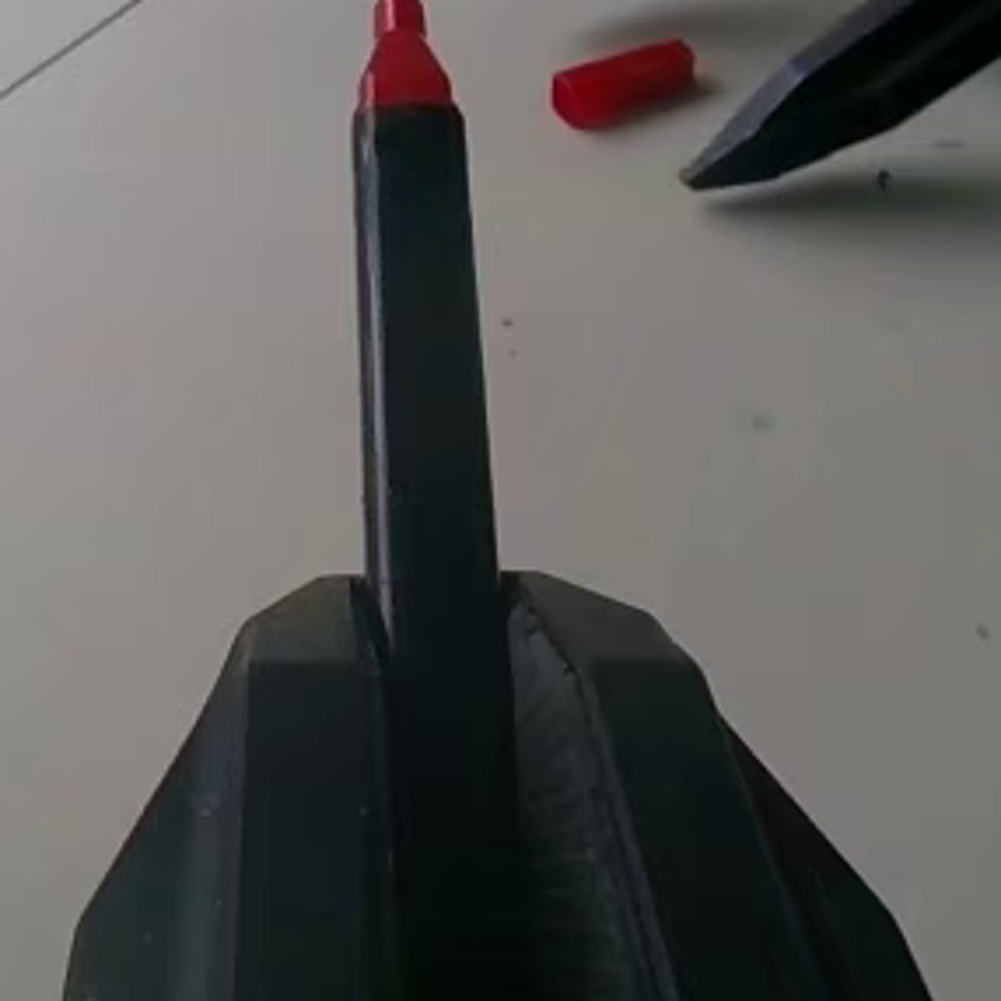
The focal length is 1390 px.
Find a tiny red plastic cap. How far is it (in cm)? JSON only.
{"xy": [596, 96], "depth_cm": 28.7}
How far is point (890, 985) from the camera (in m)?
0.063
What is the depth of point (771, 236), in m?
0.264
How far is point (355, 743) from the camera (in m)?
0.072
